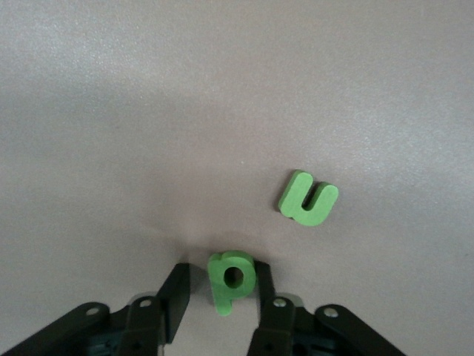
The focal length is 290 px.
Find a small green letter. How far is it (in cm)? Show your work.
Location: (231, 270)
Edges: (211, 286), (255, 278)
Size in the image = √((255 - 211)² + (286 - 278)²) = 45 px
True size ≈ 2.3 cm
Distance = focal length × true size / size in the image = 290 × 2.3 / 45 = 14.8 cm
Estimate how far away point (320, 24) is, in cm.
13.4
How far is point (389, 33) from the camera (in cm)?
13.5
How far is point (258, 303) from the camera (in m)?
0.14
